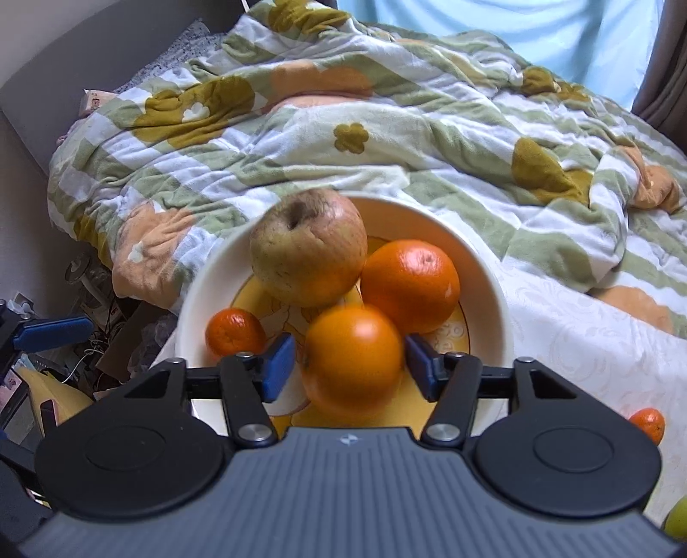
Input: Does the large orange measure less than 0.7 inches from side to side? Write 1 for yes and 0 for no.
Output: 0
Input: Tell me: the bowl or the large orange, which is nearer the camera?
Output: the large orange
